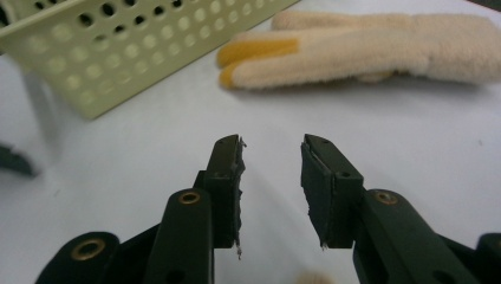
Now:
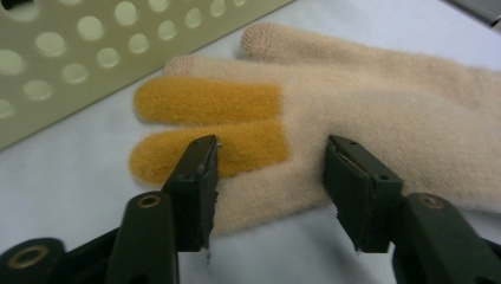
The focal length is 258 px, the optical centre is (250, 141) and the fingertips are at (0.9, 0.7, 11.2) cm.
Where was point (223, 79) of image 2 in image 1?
[266, 39]
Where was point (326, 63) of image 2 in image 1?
[324, 27]
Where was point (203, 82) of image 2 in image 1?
[254, 41]
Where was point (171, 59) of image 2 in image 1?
[234, 34]
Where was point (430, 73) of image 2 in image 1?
[388, 22]
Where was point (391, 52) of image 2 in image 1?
[364, 16]
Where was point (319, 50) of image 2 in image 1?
[319, 20]
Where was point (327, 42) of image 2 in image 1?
[323, 15]
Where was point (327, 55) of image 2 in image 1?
[324, 22]
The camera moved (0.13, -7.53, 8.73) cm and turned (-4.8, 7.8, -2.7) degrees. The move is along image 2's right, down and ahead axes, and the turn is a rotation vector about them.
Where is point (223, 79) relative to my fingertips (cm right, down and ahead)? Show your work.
Same point in image 1: (266, 39)
Lens distortion: small
With the camera's turn undone = (266, 39) rotated by (4.8, -7.8, 2.7) degrees = (236, 13)
Shift in y = 13 − 79 = -66 px
Pixels from centre = 13 − 141 = -128 px
Depth = (focal length × move down − pixels from centre × move ahead) ÷ shift = (258 × (-7.53) − (-128) × 8.73) ÷ (-66) = (-1942.74 − (-1117.44)) ÷ (-66) = -825.3 ÷ (-66) = 12.5 cm
Right of the camera = (x − centre x) × depth ÷ focal length = (223 − 250) × 12.5 ÷ 258 = -1.3 cm
Down from the camera = (y − centre y) × depth ÷ focal length = (79 − 141) × 12.5 ÷ 258 = -3.0 cm
Offset = (right, down, depth) − fingertips = (-1.3, -3.0, 12.5) − (0.9, 0.7, 11.2) = (-2.2, -3.7, 1.3) cm
Would the fingertips close on that exact spot? no
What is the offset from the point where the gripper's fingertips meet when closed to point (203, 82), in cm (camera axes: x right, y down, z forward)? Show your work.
Same point in image 1: (254, 41)
Lens distortion: small
With the camera's turn undone = (254, 41) rotated by (4.8, -7.8, 2.7) degrees = (224, 14)
Shift in y = 14 − 82 = -68 px
Pixels from centre = 14 − 141 = -127 px
Depth = (focal length × move down − pixels from centre × move ahead) ÷ shift = (258 × (-7.53) − (-127) × 8.73) ÷ (-68) = (-1942.74 − (-1108.71)) ÷ (-68) = -834.03 ÷ (-68) = 12.3 cm
Right of the camera = (x − centre x) × depth ÷ focal length = (203 − 250) × 12.3 ÷ 258 = -2.2 cm
Down from the camera = (y − centre y) × depth ÷ focal length = (82 − 141) × 12.3 ÷ 258 = -2.8 cm
Offset = (right, down, depth) − fingertips = (-2.2, -2.8, 12.3) − (0.9, 0.7, 11.2) = (-3.1, -3.5, 1.1) cm
Would the fingertips close on that exact spot? no
